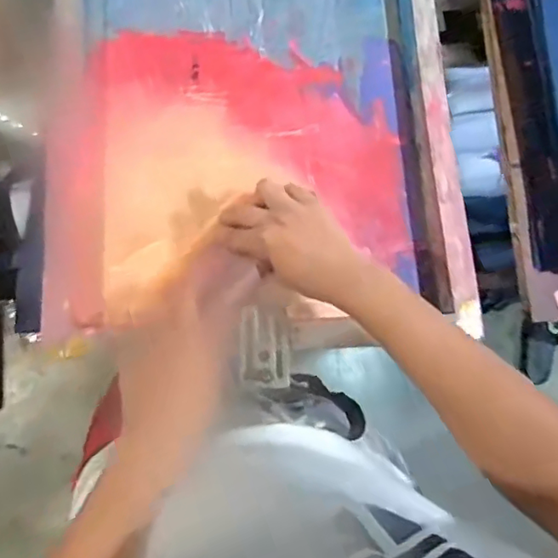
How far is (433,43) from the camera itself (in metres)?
0.610

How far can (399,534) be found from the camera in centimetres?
34.3

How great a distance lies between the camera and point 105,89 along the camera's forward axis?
57.3 cm

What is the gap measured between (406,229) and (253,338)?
220 millimetres

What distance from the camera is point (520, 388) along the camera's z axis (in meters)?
0.418

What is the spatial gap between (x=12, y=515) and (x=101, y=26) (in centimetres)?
135.6

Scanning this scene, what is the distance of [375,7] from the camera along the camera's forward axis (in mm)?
646

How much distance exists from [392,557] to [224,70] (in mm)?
516

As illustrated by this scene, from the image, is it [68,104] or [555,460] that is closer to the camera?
[555,460]

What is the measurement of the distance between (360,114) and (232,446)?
0.410m

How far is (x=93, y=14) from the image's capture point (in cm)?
58.6

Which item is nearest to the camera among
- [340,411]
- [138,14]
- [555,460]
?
[555,460]

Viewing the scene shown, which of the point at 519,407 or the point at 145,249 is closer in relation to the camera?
the point at 519,407

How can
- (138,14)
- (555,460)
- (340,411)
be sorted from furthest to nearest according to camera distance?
(138,14) → (340,411) → (555,460)

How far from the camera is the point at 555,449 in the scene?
0.399 meters

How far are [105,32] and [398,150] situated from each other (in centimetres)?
38.2

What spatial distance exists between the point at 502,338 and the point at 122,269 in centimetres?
132.2

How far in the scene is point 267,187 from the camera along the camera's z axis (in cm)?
50.0

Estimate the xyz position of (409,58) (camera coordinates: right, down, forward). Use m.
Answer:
(0.155, -0.268, 0.625)

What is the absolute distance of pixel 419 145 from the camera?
617mm

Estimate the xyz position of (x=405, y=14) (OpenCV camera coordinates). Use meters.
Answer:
(0.153, -0.327, 0.631)

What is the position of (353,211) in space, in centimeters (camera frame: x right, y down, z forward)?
(8.3, -8.1, 61.1)

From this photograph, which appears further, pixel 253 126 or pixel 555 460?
pixel 253 126
